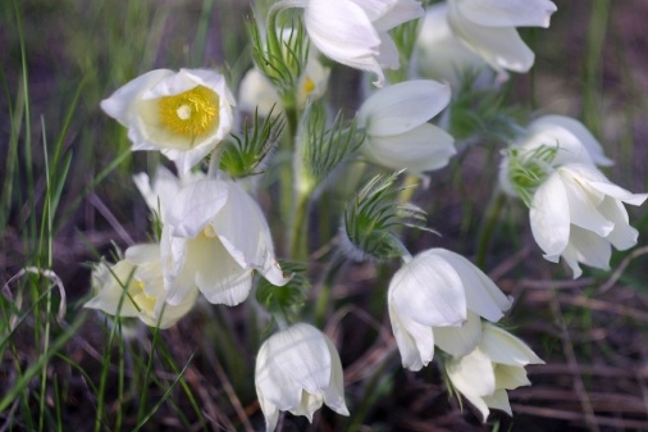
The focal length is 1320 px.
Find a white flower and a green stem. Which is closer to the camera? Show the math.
White flower: pixel (174, 113), depth ≈ 44.7 cm
Green stem: pixel (488, 224), depth ≈ 54.8 cm
Depths: 44.7 < 54.8
Answer: white flower
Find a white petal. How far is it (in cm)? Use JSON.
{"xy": [500, 0], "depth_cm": 49.7}
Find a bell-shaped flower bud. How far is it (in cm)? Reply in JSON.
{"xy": [217, 244], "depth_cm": 45.2}
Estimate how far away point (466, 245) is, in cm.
62.9
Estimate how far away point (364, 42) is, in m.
0.44
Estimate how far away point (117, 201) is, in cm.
60.9
